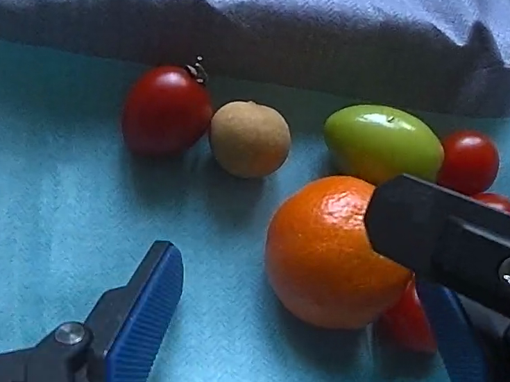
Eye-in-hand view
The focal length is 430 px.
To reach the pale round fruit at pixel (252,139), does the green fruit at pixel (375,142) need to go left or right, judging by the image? Left.
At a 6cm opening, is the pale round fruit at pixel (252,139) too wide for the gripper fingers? Nope.
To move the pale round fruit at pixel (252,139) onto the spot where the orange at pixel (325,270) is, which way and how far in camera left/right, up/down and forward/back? Right: 2.2cm, down: 3.4cm and back: 2.5cm.
